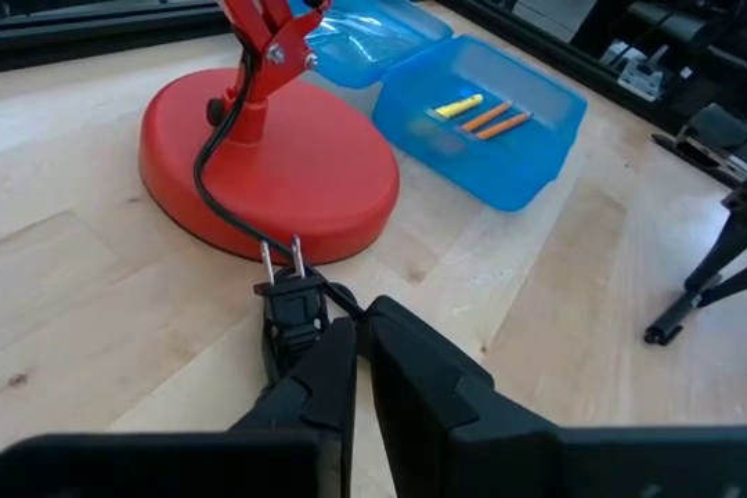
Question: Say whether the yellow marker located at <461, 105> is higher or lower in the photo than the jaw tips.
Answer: Higher.

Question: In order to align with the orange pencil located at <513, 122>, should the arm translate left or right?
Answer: Right.

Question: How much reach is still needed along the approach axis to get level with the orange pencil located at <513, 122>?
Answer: 13.0 inches.

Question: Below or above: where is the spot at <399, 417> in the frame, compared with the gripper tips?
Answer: Below.

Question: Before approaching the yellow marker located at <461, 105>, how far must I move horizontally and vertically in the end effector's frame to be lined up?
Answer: Right: 4.6 inches, up: 1.7 inches.

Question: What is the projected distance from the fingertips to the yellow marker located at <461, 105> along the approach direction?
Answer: 12.6 inches.

